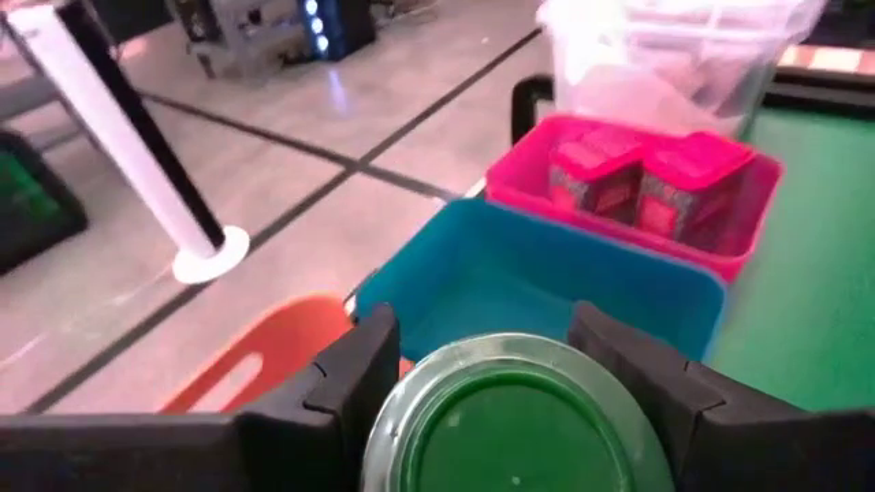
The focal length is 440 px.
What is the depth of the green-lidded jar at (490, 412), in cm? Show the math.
Physical size: about 4.1 cm
Endpoints: (382, 412), (641, 412)
Size in the image = 641 - 382 = 259 px
Depth = focal length * physical size / size in the image = 440 * 4.1 / 259 = 7.0 cm
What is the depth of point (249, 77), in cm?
329.2
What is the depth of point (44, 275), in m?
1.878
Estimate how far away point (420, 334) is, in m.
0.326
